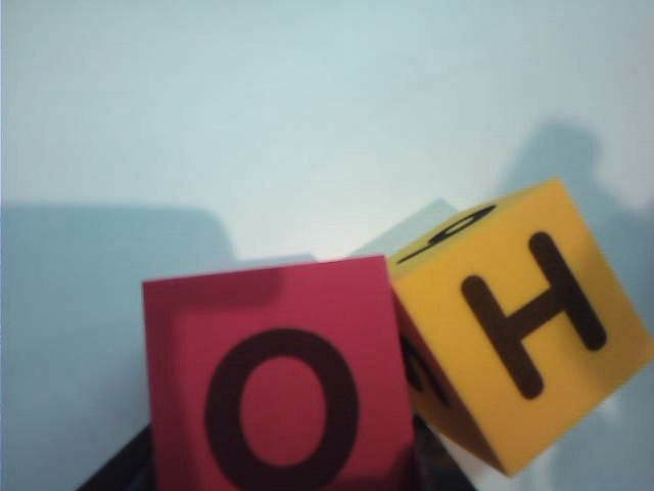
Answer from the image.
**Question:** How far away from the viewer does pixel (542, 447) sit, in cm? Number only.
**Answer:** 9.8

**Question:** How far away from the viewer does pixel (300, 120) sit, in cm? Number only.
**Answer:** 15.1

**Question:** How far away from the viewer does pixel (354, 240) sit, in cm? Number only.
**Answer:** 15.1

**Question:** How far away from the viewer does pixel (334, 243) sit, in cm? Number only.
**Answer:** 14.9

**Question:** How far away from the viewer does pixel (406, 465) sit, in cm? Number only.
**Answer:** 8.8

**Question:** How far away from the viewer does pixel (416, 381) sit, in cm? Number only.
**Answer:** 12.7

